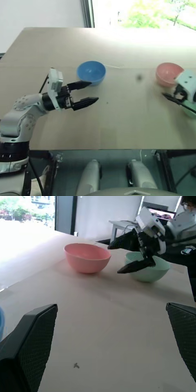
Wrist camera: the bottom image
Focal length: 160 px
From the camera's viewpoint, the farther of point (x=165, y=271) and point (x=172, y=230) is point (x=165, y=271).
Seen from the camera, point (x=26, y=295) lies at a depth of 31.4 centimeters.
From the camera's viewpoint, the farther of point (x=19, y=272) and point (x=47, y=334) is point (x=19, y=272).
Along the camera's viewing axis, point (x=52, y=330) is 9.3 centimeters out.
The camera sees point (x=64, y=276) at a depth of 40.4 centimeters.
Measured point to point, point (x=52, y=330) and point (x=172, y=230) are 36.7 centimeters apart.
